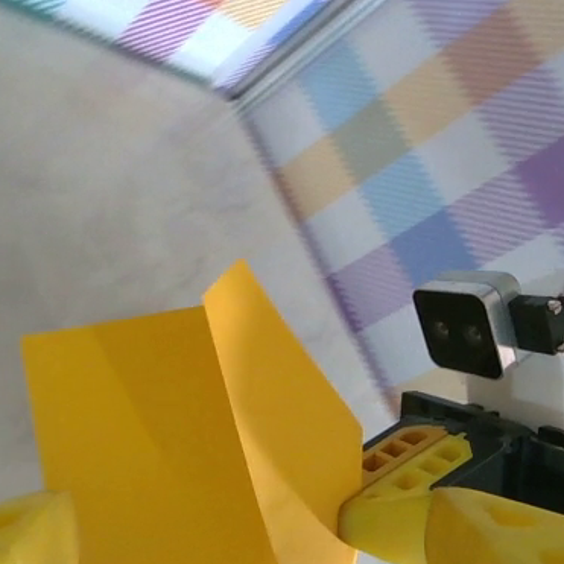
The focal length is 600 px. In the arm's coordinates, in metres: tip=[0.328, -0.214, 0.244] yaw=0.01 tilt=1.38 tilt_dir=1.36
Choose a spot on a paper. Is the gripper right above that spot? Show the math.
Paper: at (195, 447)
Where the gripper would land: left of the picture
Gap right in the picture ≈ 0.052 m
Gap up in the picture ≈ 0.069 m
Picture right, in the arm's axes = (cos(yaw), sin(yaw)) = (cos(0.01), sin(0.01)) = (1.000, 0.010)
Picture up, in the arm's axes = (-sin(yaw), cos(yaw)) = (-0.010, 1.000)
Move = gap right * picture right + gap up * picture up = 0.052 * (1.000, 0.010) + 0.069 * (-0.010, 1.000) = (0.051, 0.070) m
New position = tip + move = (0.328, -0.214) + (0.051, 0.070) = (0.379, -0.144) m
Distance to move = sqrt(0.051^2 + 0.070^2) = 0.087 m
Lined up (within 0.02 m)? 0.087 >= 0.02, so no
